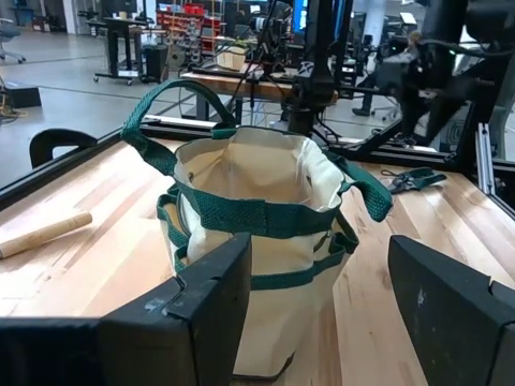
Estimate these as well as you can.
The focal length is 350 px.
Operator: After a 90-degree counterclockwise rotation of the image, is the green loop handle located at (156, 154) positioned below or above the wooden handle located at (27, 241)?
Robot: above
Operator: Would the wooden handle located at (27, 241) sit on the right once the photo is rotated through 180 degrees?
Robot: yes
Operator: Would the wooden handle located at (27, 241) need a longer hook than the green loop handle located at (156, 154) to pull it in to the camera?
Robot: yes
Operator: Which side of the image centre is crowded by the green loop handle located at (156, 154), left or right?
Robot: left
